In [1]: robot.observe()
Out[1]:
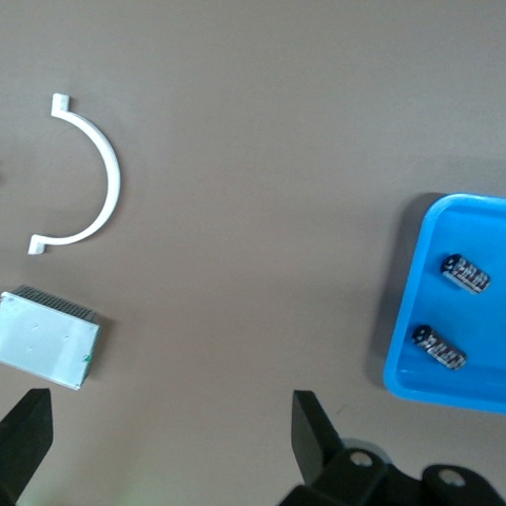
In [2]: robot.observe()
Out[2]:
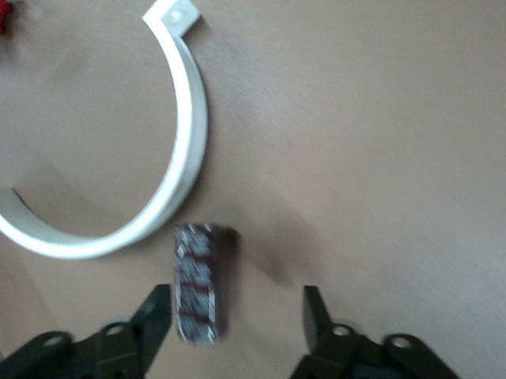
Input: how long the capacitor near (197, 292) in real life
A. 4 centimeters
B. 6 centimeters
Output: B. 6 centimeters
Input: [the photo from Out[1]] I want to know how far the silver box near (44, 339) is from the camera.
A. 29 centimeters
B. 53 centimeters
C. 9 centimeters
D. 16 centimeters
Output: B. 53 centimeters
